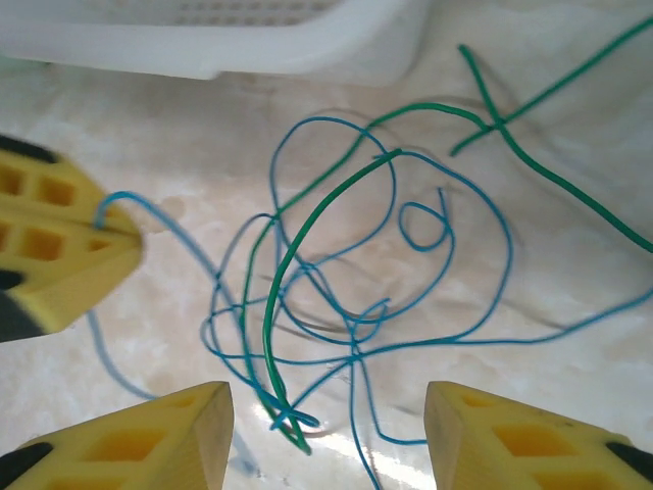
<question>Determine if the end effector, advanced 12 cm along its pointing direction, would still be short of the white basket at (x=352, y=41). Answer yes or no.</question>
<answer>No</answer>
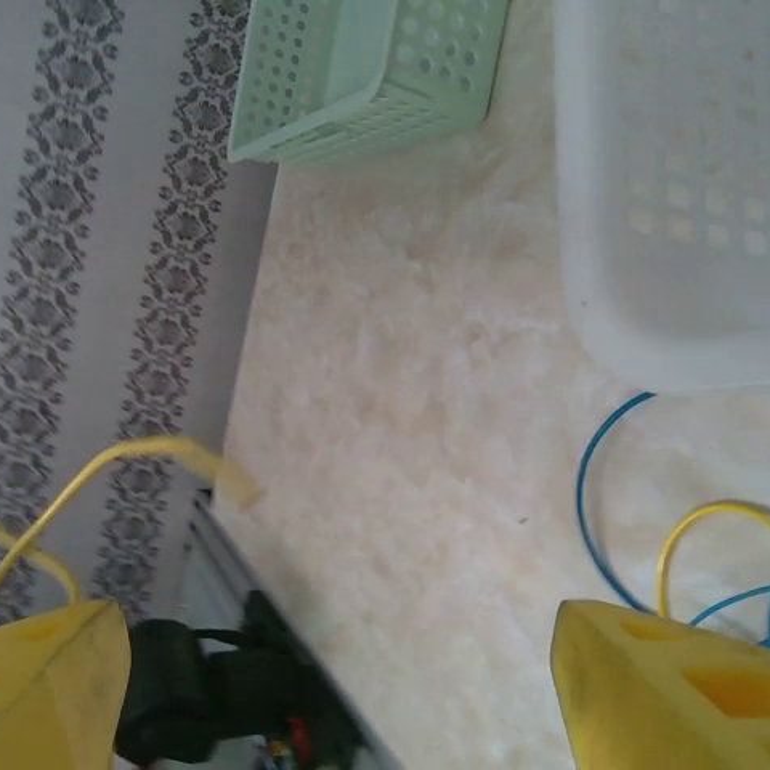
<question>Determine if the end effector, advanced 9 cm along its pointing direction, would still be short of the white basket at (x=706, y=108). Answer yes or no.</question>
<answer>Yes</answer>
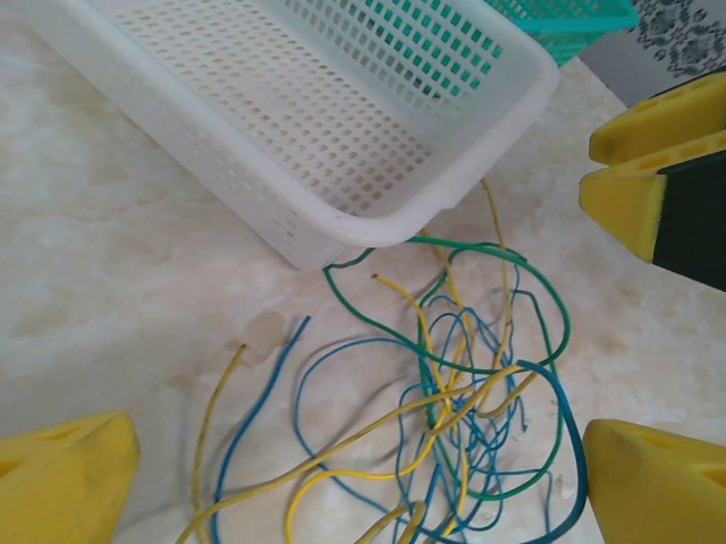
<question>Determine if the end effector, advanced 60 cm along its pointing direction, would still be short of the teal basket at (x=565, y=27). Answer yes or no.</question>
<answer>No</answer>
